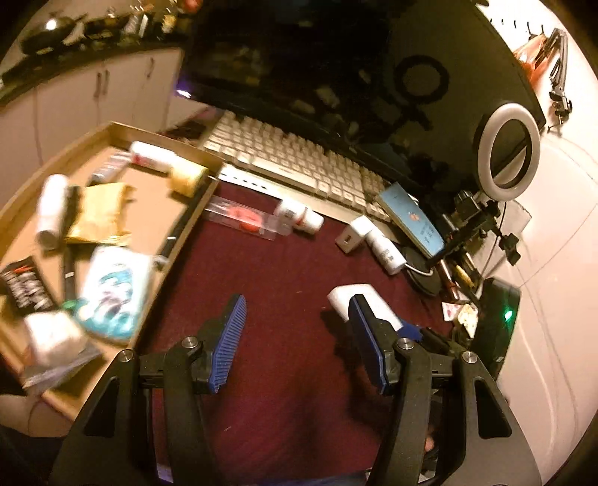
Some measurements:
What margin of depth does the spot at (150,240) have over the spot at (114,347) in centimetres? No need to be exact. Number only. 8
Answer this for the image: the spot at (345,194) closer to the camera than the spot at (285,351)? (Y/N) N.
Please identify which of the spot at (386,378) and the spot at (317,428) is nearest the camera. spot at (386,378)
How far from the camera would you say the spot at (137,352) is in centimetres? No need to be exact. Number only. 13
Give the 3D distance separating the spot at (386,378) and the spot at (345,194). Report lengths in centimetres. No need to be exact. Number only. 34
